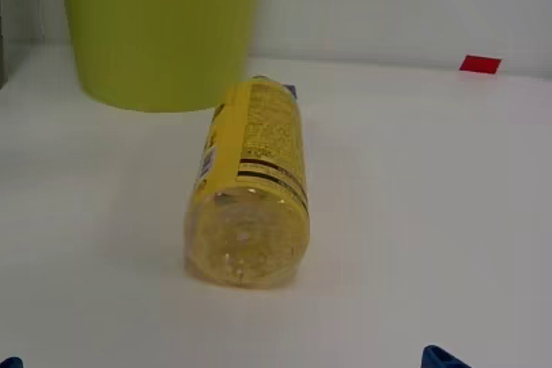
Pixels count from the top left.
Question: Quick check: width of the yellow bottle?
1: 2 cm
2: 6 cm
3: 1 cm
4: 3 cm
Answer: 2

